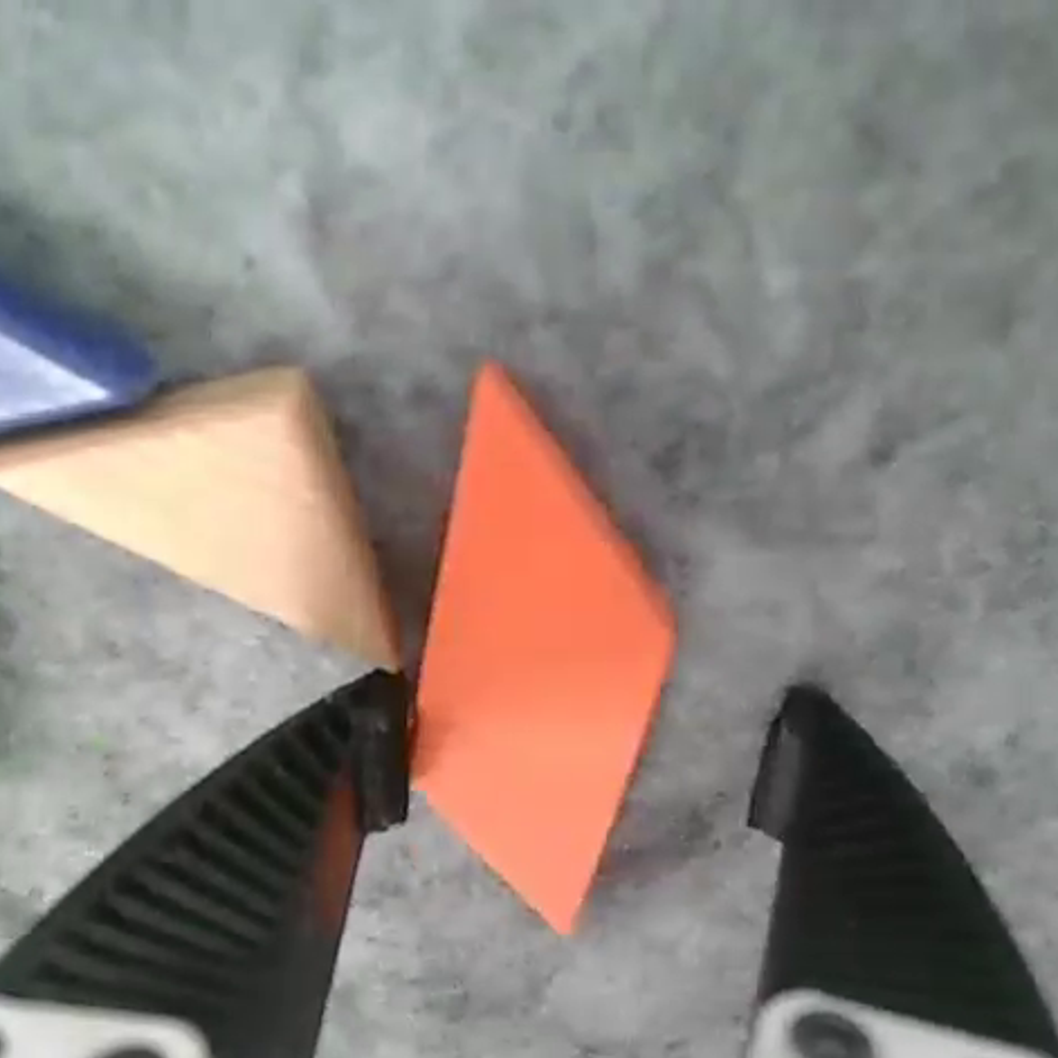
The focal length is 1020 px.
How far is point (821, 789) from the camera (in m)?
0.101
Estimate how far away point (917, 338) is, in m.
0.094
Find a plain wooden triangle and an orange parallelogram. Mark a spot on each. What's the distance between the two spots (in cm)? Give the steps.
Plain wooden triangle: pixel (227, 497), depth: about 10.0 cm
Orange parallelogram: pixel (542, 641), depth: about 10.5 cm
Gap across the image: about 3.5 cm
Depth gap = 10.5 - 10.0 = 0.5 cm
Distance = sqrt(gap across the image^2 + depth gap^2) = sqrt(3.5^2 + 0.5^2) = 3.5 cm
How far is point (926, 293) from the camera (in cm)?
9.2
